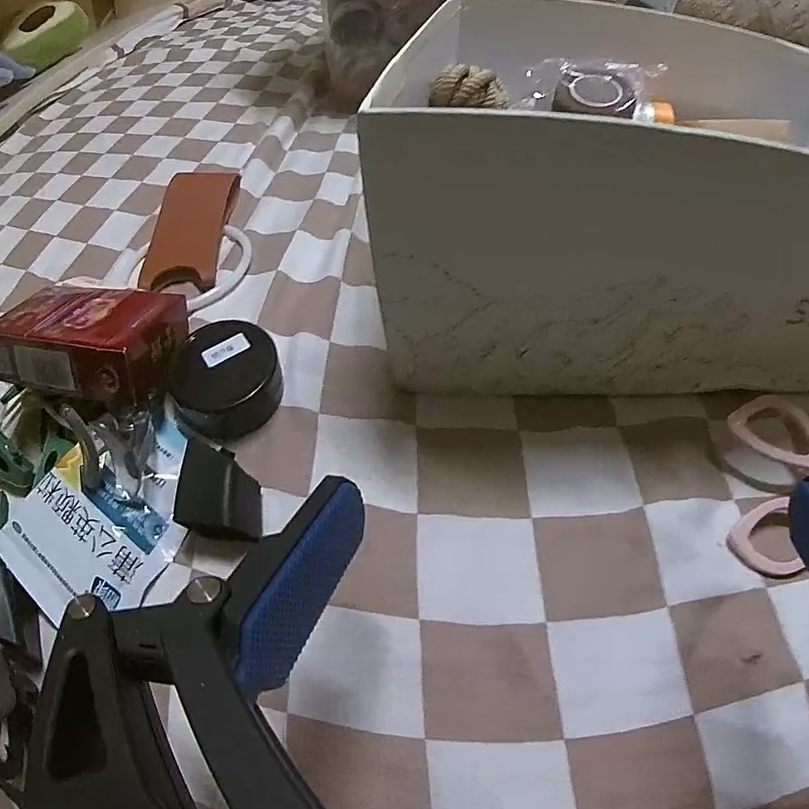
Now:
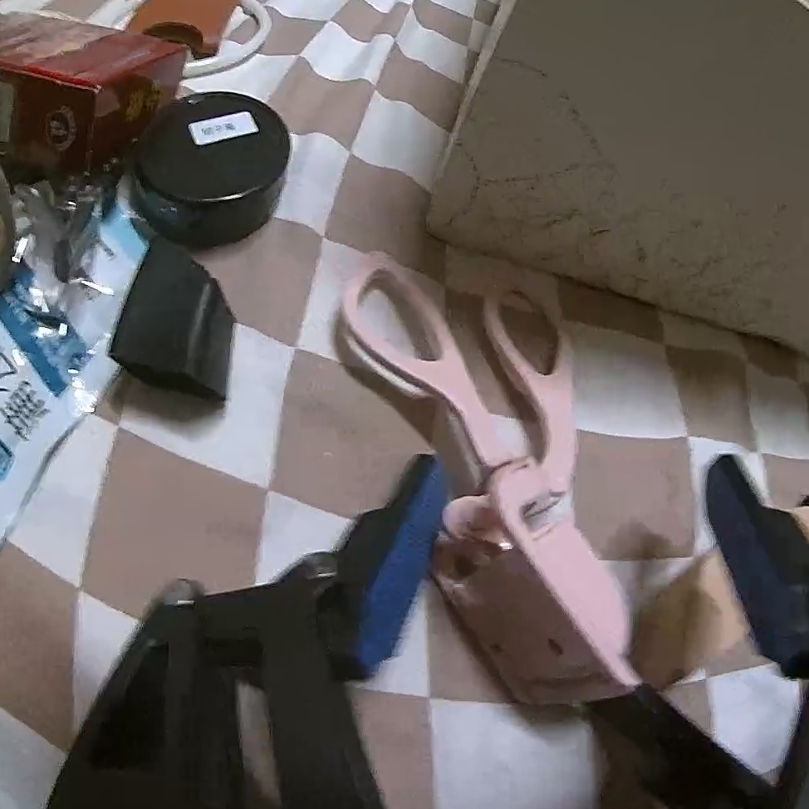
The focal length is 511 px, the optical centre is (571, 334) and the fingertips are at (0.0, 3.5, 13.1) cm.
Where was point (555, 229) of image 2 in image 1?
[489, 360]
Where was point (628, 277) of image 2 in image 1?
[568, 379]
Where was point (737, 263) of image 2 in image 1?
[654, 339]
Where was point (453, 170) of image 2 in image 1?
[391, 341]
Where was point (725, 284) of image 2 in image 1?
[655, 359]
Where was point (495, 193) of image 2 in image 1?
[429, 349]
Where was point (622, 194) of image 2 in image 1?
[521, 320]
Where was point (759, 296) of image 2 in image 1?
[695, 358]
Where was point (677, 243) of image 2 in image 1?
[587, 342]
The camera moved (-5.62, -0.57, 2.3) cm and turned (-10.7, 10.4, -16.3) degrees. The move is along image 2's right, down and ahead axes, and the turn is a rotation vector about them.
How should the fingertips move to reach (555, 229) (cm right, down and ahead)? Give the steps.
Match in image 1: (489, 360)
Lens distortion: small
Corrected for the turn = (489, 360) rotated by (10.7, -10.4, 16.3) degrees = (399, 225)
Parallax in x = 399 - 555 = -156 px
Pixels from centre = 399 - 571 = -172 px
Depth = (focal length * move right - pixels from centre * move ahead) / parallax = (511 * (-5.62) - (-172) * 2.3) / (-156) = (-2871.82 - (-395.6)) / (-156) = -2476.22 / (-156) = 15.9 cm
Right of the camera = (x - centre x) * depth / focal length = (555 - 571) * 15.9 / 511 = -0.5 cm
Down from the camera = (y - centre y) * depth / focal length = (229 - 334) * 15.9 / 511 = -3.3 cm
From the fingertips = (right, down, depth) - fingertips = (-0.5, -3.3, 15.9) - (0.0, 3.5, 13.1) = (-0.5, -6.8, 2.8) cm
Between the fingers? no
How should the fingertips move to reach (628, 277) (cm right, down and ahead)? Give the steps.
Match in image 1: (568, 379)
Lens distortion: small
Corrected for the turn = (568, 379) rotated by (10.7, -10.4, 16.3) degrees = (476, 268)
Parallax in x = 476 - 628 = -152 px
Pixels from centre = 476 - 571 = -95 px
Depth = (focal length * move right - pixels from centre * move ahead) / parallax = (511 * (-5.62) - (-95) * 2.3) / (-152) = (-2871.82 - (-218.5)) / (-152) = -2653.32 / (-152) = 17.5 cm
Right of the camera = (x - centre x) * depth / focal length = (628 - 571) * 17.5 / 511 = 2.0 cm
Down from the camera = (y - centre y) * depth / focal length = (277 - 334) * 17.5 / 511 = -2.0 cm
From the fingertips = (right, down, depth) - fingertips = (2.0, -2.0, 17.5) - (0.0, 3.5, 13.1) = (2.0, -5.5, 4.4) cm
Between the fingers? no
